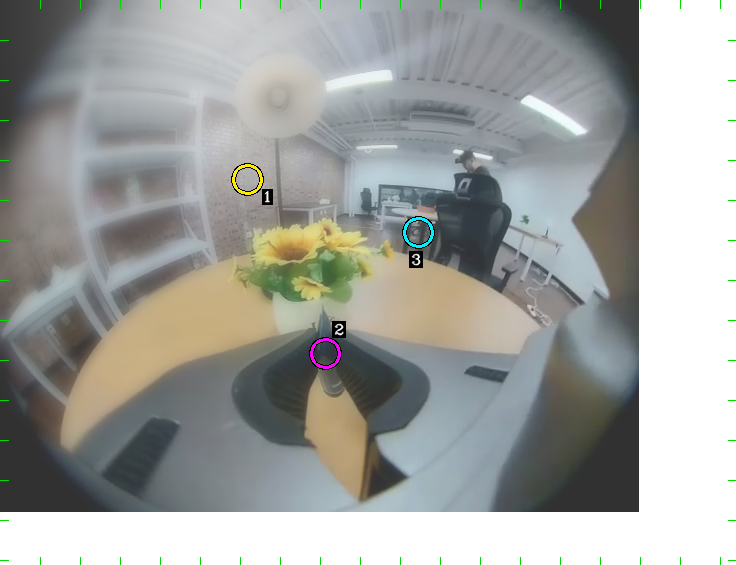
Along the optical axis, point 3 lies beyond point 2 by 12.3 ft.
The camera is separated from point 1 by 6.8 ft.
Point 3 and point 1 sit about 14.1 ft from each other.
